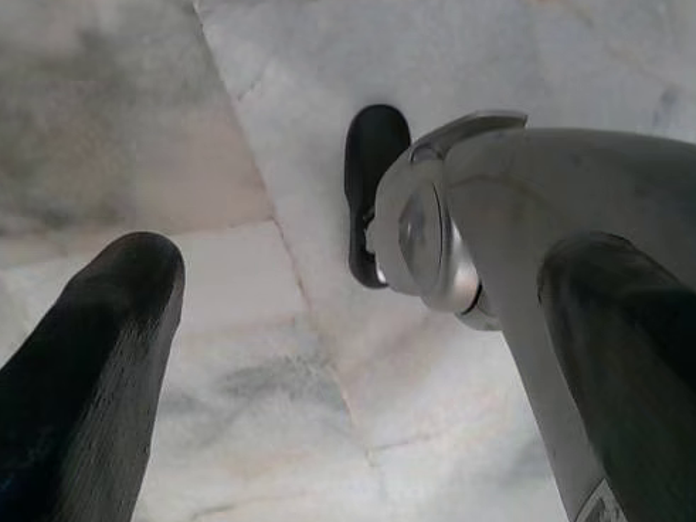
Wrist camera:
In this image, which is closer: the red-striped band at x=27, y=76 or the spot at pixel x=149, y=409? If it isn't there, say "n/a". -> n/a
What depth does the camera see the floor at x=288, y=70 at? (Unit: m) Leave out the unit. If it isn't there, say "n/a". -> 0.558
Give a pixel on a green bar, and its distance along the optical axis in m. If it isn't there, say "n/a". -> n/a
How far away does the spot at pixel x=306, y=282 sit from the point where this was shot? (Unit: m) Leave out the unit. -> 0.612
